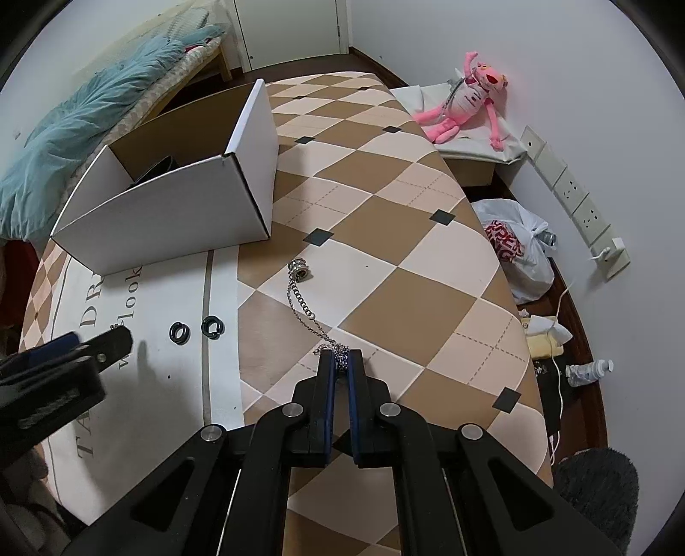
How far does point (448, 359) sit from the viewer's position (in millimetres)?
125

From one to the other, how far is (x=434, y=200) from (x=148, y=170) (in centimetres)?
25.3

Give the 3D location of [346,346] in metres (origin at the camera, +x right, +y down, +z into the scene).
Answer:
(0.003, 0.028, 0.133)

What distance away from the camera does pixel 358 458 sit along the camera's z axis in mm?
62

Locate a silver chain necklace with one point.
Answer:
[306, 308]

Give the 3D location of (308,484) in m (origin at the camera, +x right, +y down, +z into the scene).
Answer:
(-0.016, 0.094, 0.103)

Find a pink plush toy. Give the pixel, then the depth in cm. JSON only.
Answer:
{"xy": [467, 99], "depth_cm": 54.1}

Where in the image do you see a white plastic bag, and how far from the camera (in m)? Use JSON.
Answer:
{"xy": [518, 252], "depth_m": 0.461}

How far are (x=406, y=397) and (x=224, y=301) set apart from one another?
0.382ft

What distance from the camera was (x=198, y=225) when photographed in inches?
5.59

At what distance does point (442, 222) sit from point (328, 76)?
1.064 ft

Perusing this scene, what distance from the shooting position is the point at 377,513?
94 mm

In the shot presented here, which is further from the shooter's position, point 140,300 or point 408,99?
point 408,99

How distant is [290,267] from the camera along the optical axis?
153 mm

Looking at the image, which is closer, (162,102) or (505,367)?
(505,367)

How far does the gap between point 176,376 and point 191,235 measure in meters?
0.089

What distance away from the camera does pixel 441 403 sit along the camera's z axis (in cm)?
11.6

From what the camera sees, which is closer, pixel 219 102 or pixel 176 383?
pixel 176 383

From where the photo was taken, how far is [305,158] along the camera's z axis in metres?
0.203

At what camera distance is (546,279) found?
0.500m

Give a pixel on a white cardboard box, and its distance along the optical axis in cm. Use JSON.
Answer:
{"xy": [171, 223], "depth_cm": 13.5}
